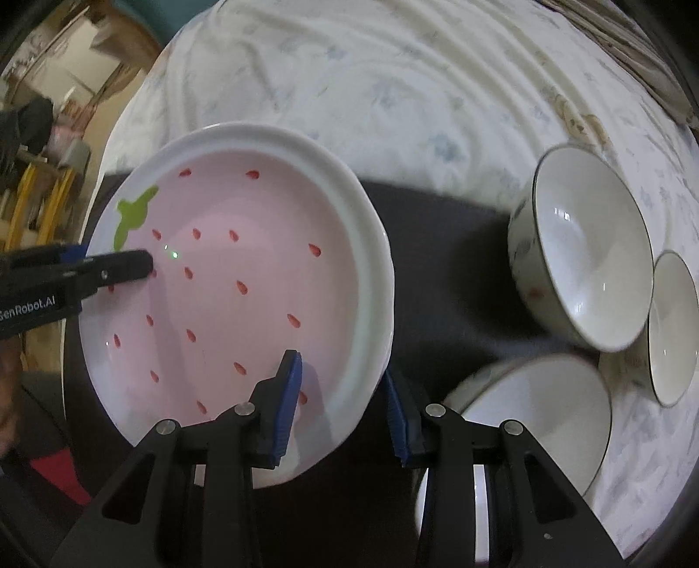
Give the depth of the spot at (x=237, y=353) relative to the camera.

130 mm

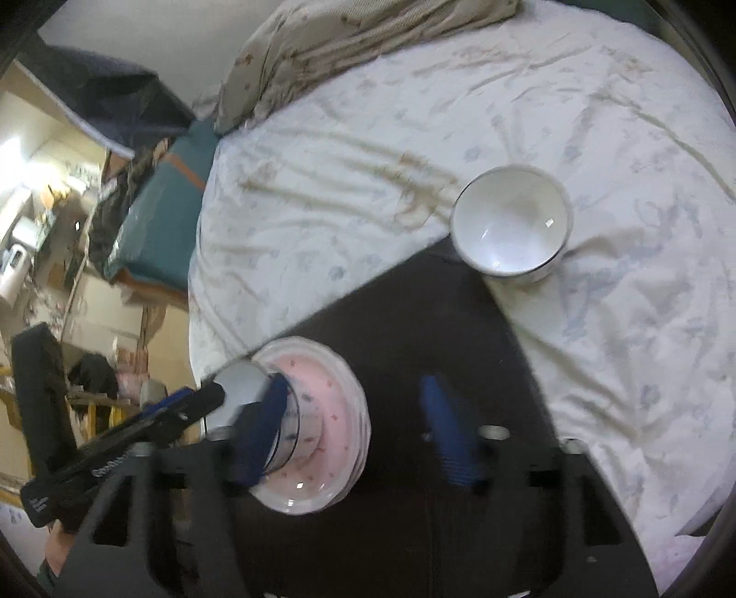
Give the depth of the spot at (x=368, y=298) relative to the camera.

332 mm

